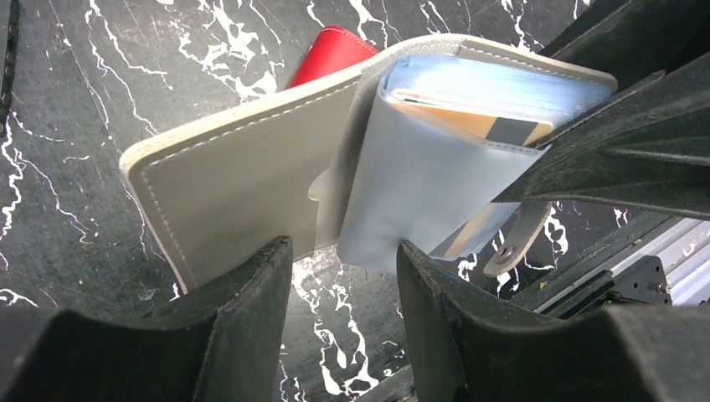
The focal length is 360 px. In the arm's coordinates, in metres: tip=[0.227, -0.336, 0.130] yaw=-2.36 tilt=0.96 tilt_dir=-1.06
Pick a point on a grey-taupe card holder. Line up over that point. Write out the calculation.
Grey-taupe card holder: at (220, 176)
Spot straight below the gripper: (339, 246)
Offset right in the image ≈ -0.048 m
Offset up in the image ≈ 0.024 m
Image right, in the arm's axes = (cos(yaw), sin(yaw)) = (cos(-2.36), sin(-2.36)) = (-0.710, -0.704)
Image up, in the arm's axes = (-sin(yaw), cos(yaw)) = (0.704, -0.710)
Move = offset right * image right + offset up * image up = -0.048 * (-0.710, -0.704) + 0.024 * (0.704, -0.710) = (0.051, 0.017) m
New position = tip + move = (0.227, -0.336) + (0.051, 0.017) = (0.278, -0.319) m
Length of the move = sqrt(0.051^2 + 0.017^2) = 0.054 m
Lined up to begin with (within 0.02 m)? 0.054 >= 0.02, so no
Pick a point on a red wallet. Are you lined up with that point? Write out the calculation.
Red wallet: at (338, 50)
Spot straight below the gripper: (339, 246)
Offset right in the image ≈ 0.026 m
Offset up in the image ≈ 0.121 m
Image right, in the arm's axes = (cos(yaw), sin(yaw)) = (cos(-2.36), sin(-2.36)) = (-0.710, -0.704)
Image up, in the arm's axes = (-sin(yaw), cos(yaw)) = (0.704, -0.710)
Move = offset right * image right + offset up * image up = 0.026 * (-0.710, -0.704) + 0.121 * (0.704, -0.710) = (0.067, -0.104) m
New position = tip + move = (0.227, -0.336) + (0.067, -0.104) = (0.294, -0.440) m
Length of the move = sqrt(0.067^2 + (-0.104)^2) = 0.124 m
Lined up (within 0.02 m)? 0.124 >= 0.02, so no
